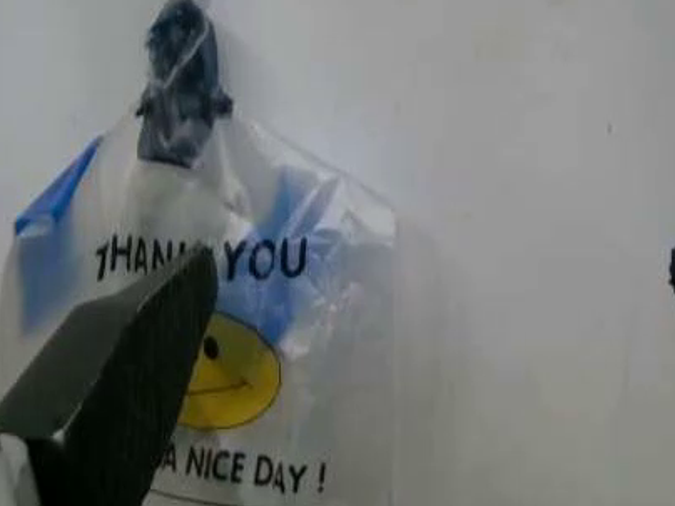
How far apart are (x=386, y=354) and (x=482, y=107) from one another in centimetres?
18.0

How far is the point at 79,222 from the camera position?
484 mm

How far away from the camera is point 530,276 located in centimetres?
47.0

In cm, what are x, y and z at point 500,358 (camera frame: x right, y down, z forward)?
(14.9, 7.2, 48.3)

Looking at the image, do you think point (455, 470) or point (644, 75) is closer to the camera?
point (644, 75)

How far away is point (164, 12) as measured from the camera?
0.482m

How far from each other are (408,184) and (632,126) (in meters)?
0.195

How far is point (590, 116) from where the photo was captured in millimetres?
445

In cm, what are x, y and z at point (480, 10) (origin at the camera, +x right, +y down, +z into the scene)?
(12.2, -15.4, 45.1)

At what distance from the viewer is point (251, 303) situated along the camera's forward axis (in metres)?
0.475

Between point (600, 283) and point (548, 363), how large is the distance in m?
0.070

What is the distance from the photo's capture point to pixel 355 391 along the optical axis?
464 mm

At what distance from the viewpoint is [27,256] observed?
1.457 ft

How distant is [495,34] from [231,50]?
0.231 m

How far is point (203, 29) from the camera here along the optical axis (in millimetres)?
462

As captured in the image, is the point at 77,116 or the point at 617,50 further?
the point at 77,116

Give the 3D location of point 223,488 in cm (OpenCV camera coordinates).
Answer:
(-10.2, 15.9, 50.0)

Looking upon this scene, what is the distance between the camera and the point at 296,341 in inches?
18.50

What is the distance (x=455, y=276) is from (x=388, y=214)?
0.248 feet

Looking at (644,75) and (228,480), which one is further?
(228,480)

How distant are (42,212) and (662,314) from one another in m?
0.501
